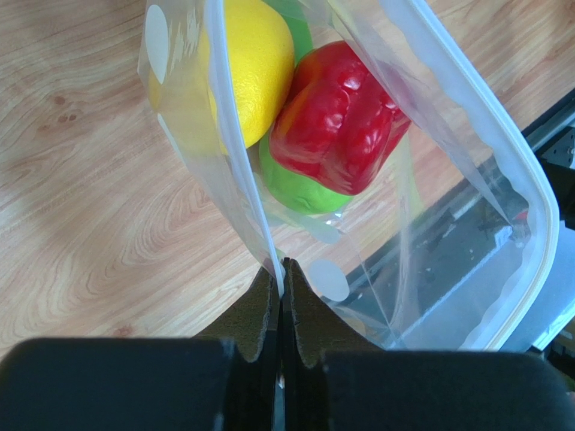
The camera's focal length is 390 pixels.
- What is the depth value of the point at <118, 210>, in inches? Format: JSON
- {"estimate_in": 10.5}
- Checking: how far is the point at <136, 317> from the point at <9, 68>, in inches? Format: JSON
- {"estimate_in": 7.5}
- Give the depth of the point at <89, 379> relative to the camera. [inches] Format: JSON
- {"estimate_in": 1.2}
- Camera-to-point at <136, 317> range, in inches? Format: JSON
- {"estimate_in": 12.0}
